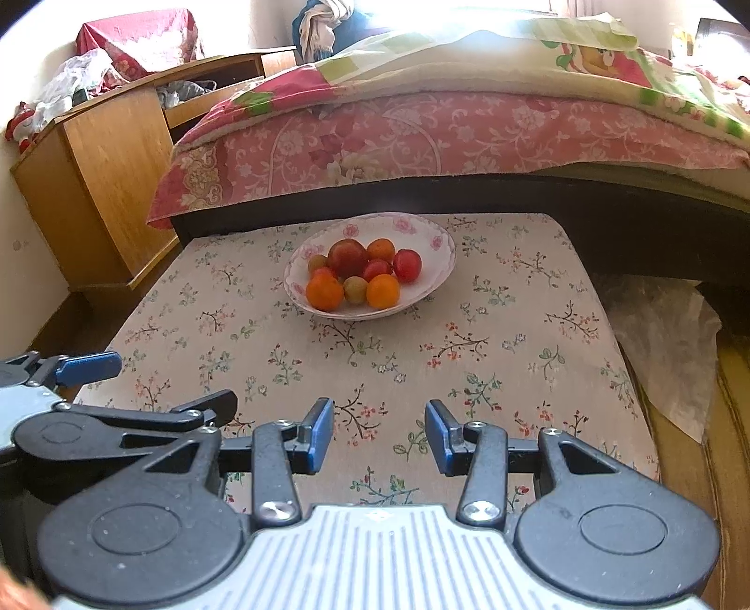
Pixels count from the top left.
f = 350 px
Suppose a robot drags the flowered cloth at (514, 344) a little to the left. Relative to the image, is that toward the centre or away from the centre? toward the centre
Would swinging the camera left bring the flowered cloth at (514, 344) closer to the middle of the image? no
